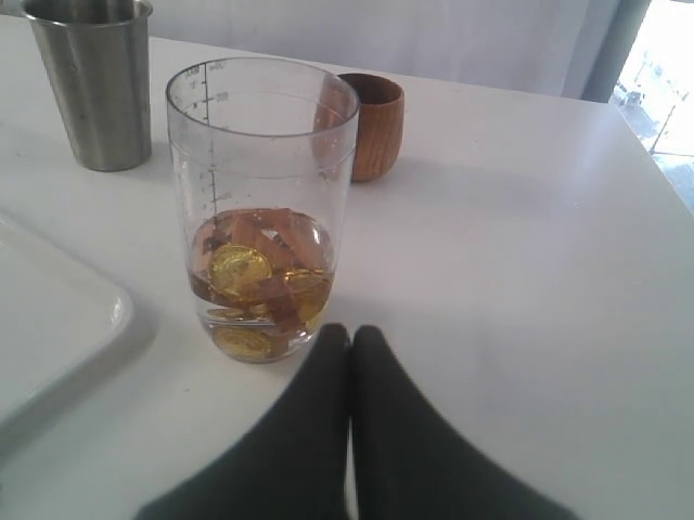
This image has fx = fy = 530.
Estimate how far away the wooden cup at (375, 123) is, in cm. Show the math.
Actual size: about 9.0 cm
Edge pixels: (370, 75), (382, 176)
Size in the image = sqrt((382 - 370)^2 + (176 - 75)^2) = 102 px
Distance = focal length * actual size / size in the image = 530 * 9.0 / 102 = 46.8 cm
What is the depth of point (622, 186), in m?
0.530
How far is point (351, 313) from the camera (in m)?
0.351
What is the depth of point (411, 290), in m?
0.375
